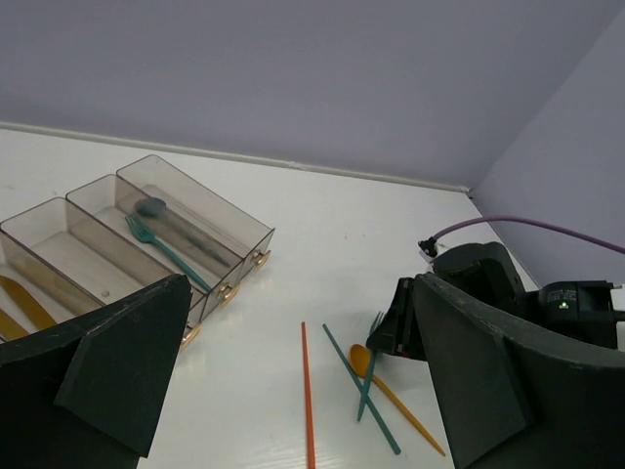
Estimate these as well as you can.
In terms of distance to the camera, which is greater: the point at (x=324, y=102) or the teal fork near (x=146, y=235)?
point at (x=324, y=102)
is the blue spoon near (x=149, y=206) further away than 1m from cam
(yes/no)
no
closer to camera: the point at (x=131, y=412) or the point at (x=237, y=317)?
point at (x=131, y=412)
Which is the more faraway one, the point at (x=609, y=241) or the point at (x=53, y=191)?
point at (x=609, y=241)
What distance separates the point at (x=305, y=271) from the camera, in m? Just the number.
0.614
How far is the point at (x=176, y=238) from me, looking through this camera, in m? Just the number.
0.539
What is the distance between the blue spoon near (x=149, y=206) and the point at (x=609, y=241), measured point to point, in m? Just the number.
0.867
